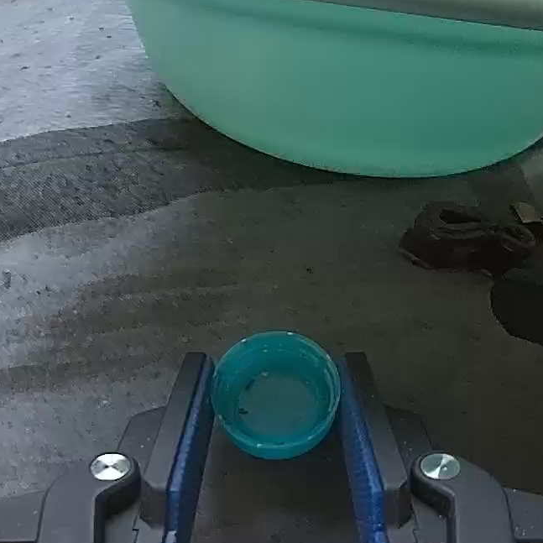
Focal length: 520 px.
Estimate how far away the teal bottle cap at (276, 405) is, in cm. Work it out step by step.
Physical span ≈ 3.1 cm
Edge pixels: (276, 331), (276, 459)
Apparent span = 459 - 331 = 128 px
Depth = focal length · physical span / apparent span = 520 · 3.1 / 128 = 12.6 cm
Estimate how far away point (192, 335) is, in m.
0.145
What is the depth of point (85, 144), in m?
0.198
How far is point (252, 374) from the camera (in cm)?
12.2
